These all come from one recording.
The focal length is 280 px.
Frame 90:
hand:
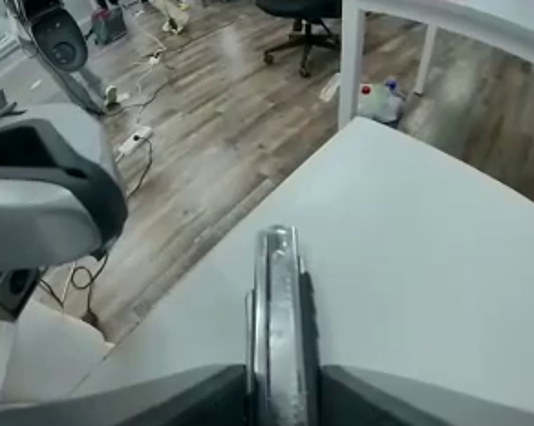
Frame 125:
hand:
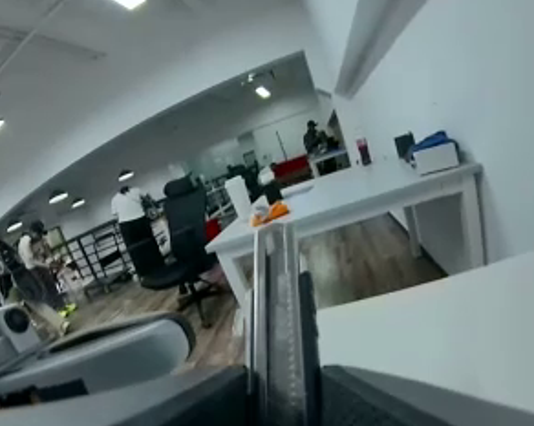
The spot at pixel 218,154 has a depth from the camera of 491 cm.
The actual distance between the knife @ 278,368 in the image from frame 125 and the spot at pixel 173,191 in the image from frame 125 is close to 253 cm.
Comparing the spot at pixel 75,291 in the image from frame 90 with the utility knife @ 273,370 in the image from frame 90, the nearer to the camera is the utility knife @ 273,370 in the image from frame 90.
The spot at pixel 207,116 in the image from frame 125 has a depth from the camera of 485 cm.
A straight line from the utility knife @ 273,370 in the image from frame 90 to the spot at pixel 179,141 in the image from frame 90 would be 163 cm long.
